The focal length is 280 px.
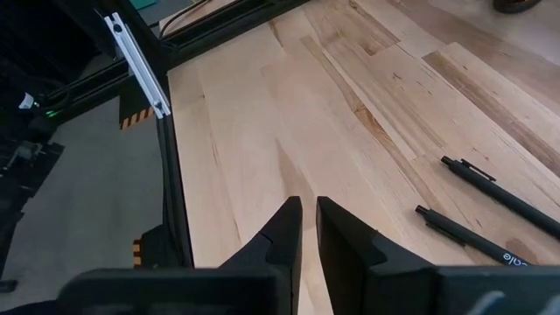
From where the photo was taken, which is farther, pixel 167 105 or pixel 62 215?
pixel 62 215

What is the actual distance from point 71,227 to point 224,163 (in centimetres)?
160.7

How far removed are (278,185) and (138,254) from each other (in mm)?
1274

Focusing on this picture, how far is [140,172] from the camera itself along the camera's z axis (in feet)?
5.09

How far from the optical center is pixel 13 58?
1.86m

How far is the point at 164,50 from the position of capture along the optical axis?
44.5 cm

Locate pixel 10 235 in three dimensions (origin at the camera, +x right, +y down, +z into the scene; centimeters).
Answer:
(-151.1, 43.1, 154.4)

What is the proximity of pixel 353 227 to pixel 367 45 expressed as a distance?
0.34 metres

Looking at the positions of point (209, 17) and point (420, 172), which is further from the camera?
point (209, 17)

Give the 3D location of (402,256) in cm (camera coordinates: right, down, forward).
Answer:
(2.5, 2.1, 6.1)

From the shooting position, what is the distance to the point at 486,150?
0.816 ft

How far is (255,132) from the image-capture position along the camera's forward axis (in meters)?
0.34

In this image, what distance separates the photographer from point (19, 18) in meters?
1.90

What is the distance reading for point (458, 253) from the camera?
21.3 cm

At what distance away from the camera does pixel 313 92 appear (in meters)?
0.35

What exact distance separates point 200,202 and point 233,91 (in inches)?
6.47

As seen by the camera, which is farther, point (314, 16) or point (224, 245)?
point (314, 16)

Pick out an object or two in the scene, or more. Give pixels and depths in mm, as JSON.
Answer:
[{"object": "black frame rail", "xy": [181, 203], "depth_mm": 313}]
